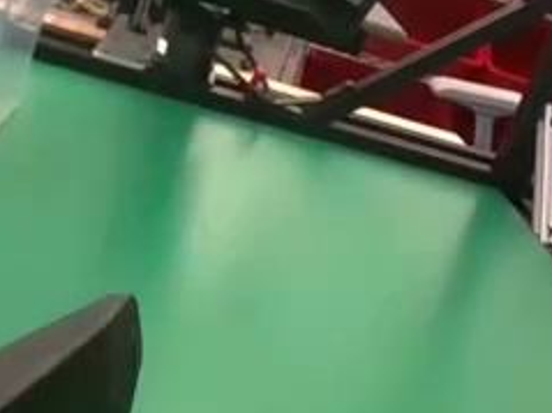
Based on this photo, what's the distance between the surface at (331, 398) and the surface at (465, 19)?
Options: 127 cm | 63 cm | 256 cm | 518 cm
256 cm

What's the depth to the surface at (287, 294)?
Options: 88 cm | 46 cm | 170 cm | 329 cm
46 cm

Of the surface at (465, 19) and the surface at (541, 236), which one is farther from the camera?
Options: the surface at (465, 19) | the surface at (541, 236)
the surface at (465, 19)

